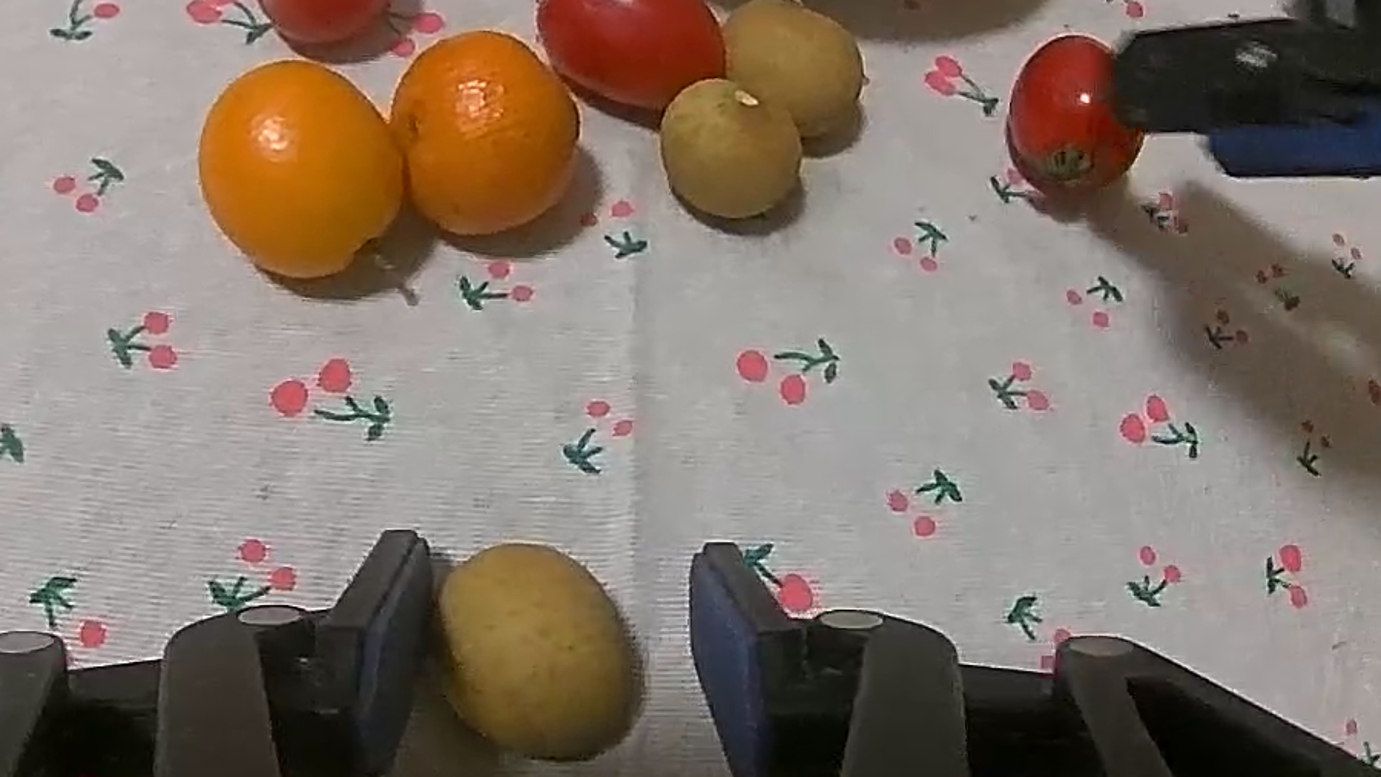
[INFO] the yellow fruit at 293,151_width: 0.032 m.
